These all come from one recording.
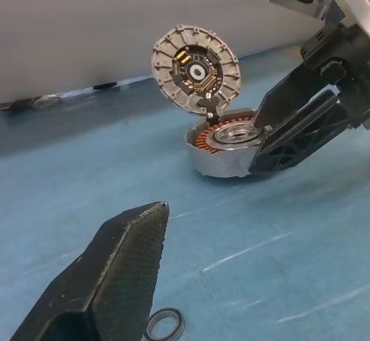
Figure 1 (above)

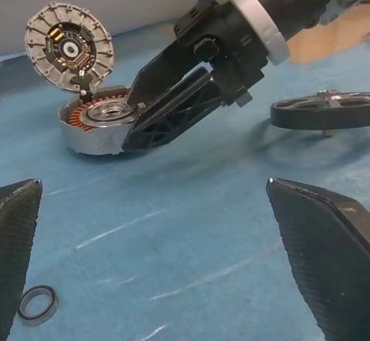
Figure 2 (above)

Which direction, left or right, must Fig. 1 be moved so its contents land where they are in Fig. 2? left
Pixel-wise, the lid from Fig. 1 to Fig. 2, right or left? left
